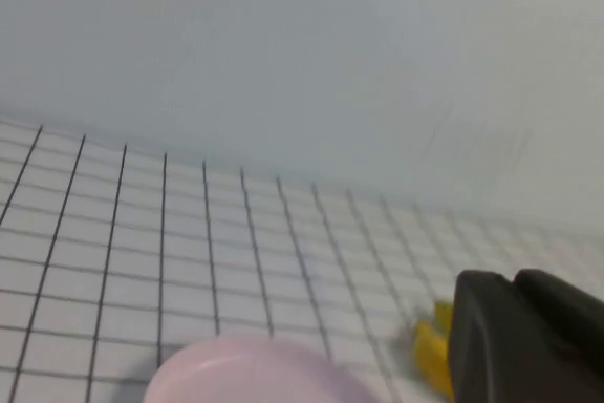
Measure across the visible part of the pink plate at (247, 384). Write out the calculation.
True size ≈ 15.7 cm
Edge pixels: (151, 380), (358, 380)
Size in the image = 358 - 151 = 207 px
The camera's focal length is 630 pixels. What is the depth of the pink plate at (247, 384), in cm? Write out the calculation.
Depth = focal length × true size / size in the image = 630 × 15.7 / 207 = 47.8 cm
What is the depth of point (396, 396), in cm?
50.4
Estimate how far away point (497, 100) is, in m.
0.77
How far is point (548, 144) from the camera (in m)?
0.81
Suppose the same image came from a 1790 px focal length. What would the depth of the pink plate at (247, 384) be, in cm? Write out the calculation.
Depth = focal length × true size / size in the image = 1790 × 15.7 / 207 = 135.8 cm
